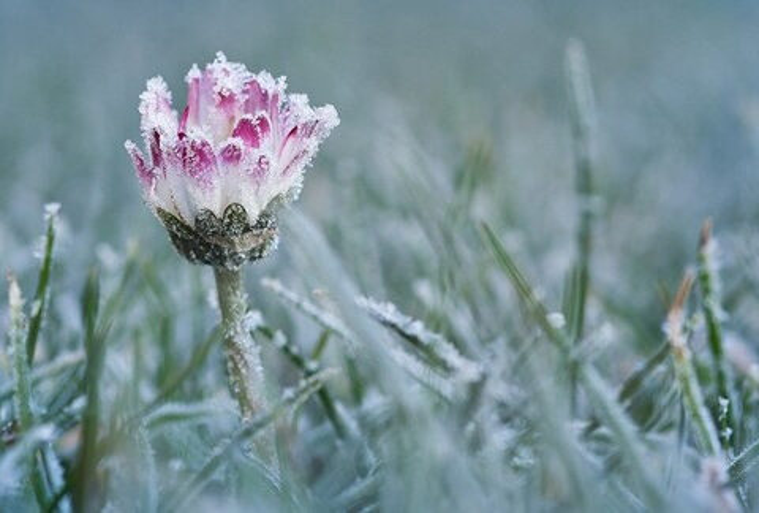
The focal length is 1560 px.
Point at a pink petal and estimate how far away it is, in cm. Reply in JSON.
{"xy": [193, 102], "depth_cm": 12.3}
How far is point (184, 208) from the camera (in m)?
0.118
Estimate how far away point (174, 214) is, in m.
0.119
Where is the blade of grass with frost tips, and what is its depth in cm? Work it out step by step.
Location: (581, 170)
Edge pixels: (581, 43), (581, 338)
Span in pixels = 338 - 43 = 295 px
Real span ≈ 3.1 cm
Depth = focal length × real span / span in pixels = 1560 × 3.1 / 295 = 16.4 cm
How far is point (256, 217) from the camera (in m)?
0.119
